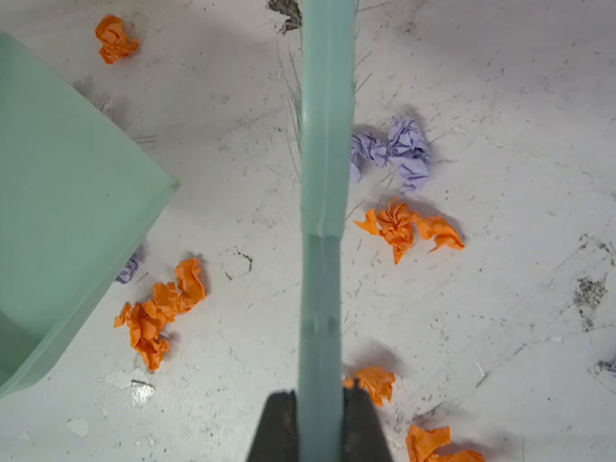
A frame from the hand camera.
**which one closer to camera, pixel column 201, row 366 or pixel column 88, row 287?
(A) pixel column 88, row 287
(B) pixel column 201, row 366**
A

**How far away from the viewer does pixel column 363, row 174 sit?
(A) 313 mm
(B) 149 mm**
A

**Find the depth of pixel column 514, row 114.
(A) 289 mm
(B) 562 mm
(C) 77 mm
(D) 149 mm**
A

